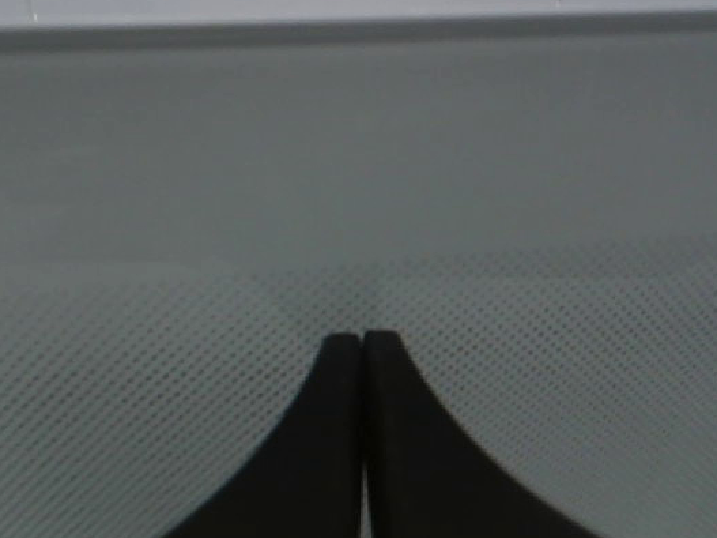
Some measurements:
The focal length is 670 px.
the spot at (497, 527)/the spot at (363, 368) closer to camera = the spot at (497, 527)
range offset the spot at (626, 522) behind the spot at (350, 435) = 15 centimeters
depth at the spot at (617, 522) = 24 centimeters
